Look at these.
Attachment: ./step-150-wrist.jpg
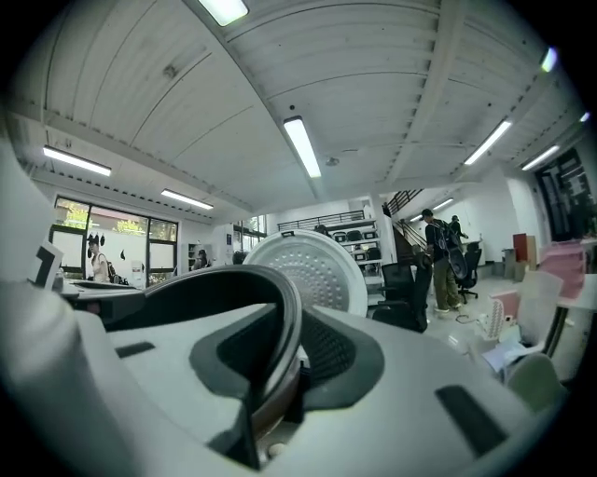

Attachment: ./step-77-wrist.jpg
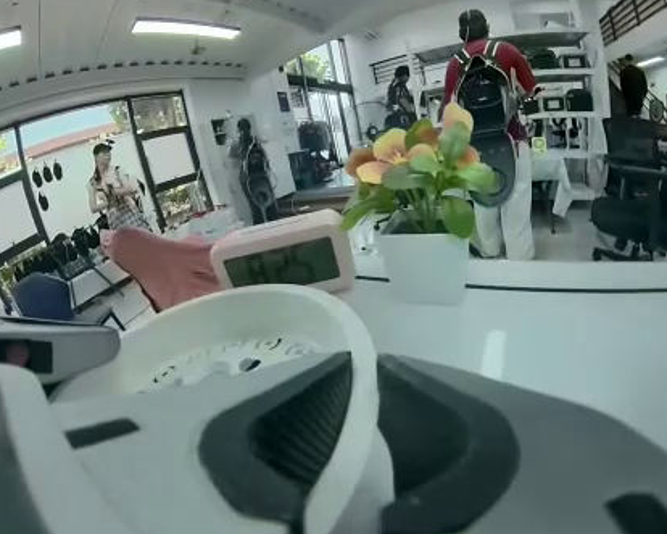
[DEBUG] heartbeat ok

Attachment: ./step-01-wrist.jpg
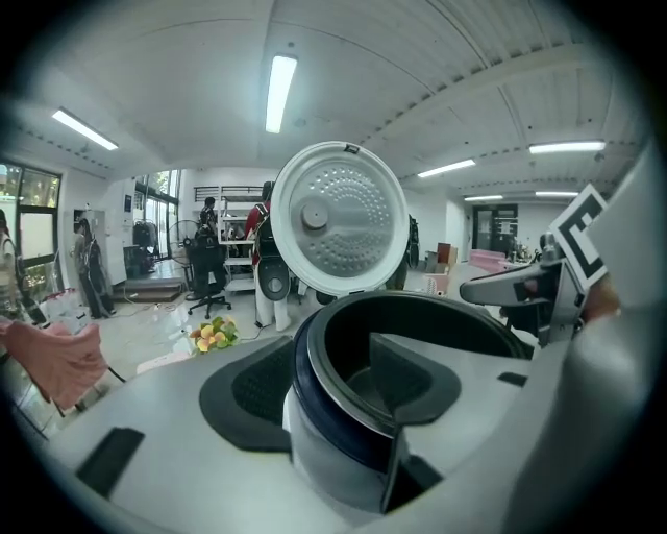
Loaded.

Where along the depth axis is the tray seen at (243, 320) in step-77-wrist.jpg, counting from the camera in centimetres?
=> roughly 18 cm
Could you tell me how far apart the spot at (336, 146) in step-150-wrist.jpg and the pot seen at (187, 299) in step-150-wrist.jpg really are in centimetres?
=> roughly 256 cm
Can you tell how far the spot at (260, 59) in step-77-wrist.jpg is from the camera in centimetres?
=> roughly 335 cm
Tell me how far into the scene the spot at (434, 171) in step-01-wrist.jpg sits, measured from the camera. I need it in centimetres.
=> roughly 270 cm
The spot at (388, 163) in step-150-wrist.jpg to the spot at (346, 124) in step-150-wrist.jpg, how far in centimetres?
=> roughly 150 cm
